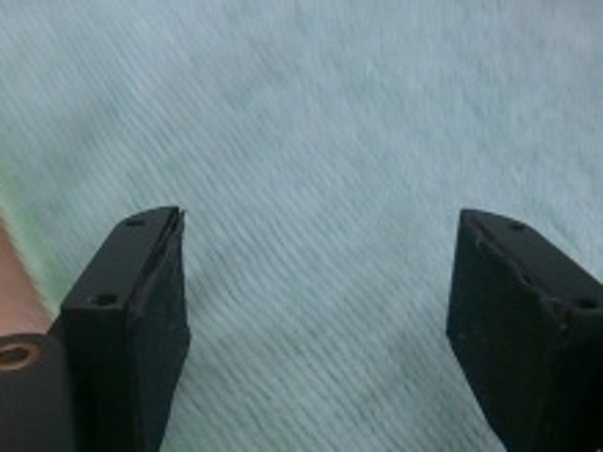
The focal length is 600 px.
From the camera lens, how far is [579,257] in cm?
12.4

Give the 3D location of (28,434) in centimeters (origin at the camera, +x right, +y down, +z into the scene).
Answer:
(-2.7, 2.1, 5.8)

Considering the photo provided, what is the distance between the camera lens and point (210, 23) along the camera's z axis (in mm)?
147

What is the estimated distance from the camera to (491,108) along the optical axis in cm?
14.7

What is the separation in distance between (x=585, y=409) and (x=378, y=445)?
1.24 inches

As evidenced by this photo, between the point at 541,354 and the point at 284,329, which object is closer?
the point at 541,354

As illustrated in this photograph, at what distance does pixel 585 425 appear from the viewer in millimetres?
76

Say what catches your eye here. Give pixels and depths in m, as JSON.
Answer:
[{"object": "cloth", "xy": [359, 141], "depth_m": 0.130}]

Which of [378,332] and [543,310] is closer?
[543,310]

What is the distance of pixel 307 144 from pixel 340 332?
50 mm

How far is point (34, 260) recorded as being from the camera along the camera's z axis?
10.3 cm

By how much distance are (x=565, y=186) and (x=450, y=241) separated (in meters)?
0.037

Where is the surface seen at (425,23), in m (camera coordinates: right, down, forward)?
(0.032, -0.053, 0.162)

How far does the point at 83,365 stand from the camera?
7.2 cm

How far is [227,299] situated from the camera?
10.1 centimetres

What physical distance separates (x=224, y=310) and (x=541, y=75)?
11.0cm

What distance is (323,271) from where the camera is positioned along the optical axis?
0.347 ft

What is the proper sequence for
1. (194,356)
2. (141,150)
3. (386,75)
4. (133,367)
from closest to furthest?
1. (133,367)
2. (194,356)
3. (141,150)
4. (386,75)
